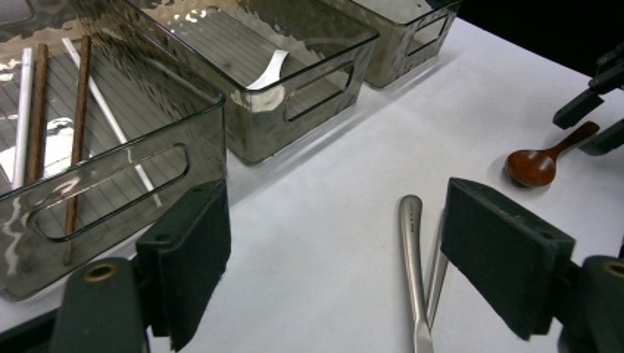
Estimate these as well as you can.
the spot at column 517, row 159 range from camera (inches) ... 11.8
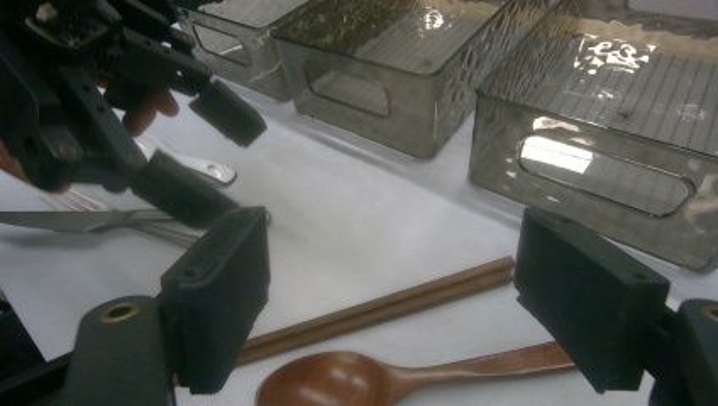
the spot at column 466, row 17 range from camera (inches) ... 17.3
